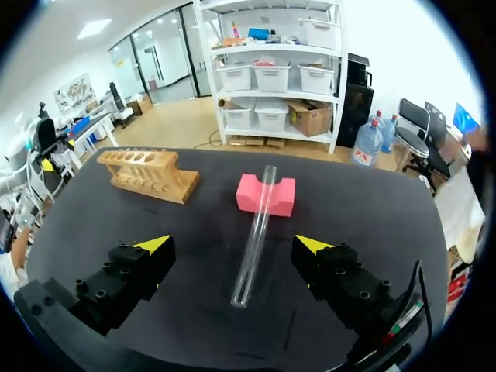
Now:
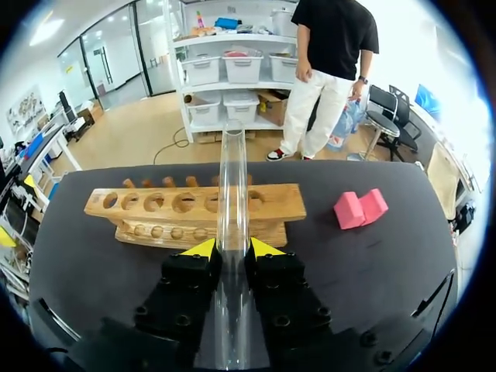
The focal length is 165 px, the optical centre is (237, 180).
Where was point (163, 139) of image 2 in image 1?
[201, 137]
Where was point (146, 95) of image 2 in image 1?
[193, 95]
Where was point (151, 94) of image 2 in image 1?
[198, 95]
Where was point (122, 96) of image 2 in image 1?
[172, 93]
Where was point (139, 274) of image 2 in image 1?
[112, 202]
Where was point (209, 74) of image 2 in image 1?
[241, 82]
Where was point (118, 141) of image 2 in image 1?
[161, 133]
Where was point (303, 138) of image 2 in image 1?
[331, 152]
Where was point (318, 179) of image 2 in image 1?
[247, 166]
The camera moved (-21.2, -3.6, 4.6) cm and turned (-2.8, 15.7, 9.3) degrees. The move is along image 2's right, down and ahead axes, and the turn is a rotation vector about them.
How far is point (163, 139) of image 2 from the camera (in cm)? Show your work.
Same point in image 1: (201, 137)
Lens distortion: too large to triangulate
Depth: about 167.9 cm
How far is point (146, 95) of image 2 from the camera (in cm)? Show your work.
Same point in image 1: (193, 95)
Lens distortion: too large to triangulate
Depth: about 274.4 cm
